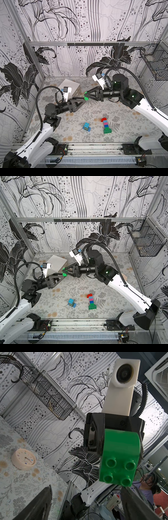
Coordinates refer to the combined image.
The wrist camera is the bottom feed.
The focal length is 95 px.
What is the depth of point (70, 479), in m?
0.872
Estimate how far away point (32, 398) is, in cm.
77.8
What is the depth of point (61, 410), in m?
0.779
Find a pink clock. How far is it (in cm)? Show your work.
Position in the image: (23, 459)
Edges: (18, 468), (28, 450)
Size in the image = sqrt((28 - 18)^2 + (468 - 450)^2) = 21 px
Actual size: about 13.0 cm
Depth = focal length * actual size / size in the image = 95 * 13.0 / 21 = 58.8 cm
